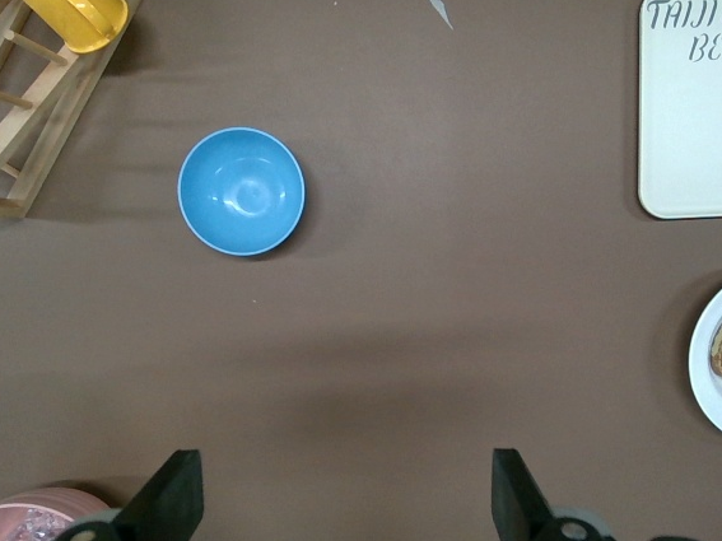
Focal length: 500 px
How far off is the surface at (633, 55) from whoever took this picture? about 55.0 cm
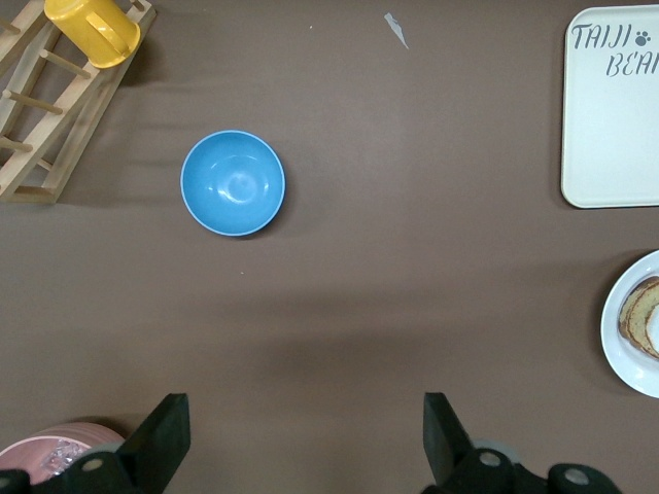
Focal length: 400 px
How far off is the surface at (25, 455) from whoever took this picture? about 55.7 cm
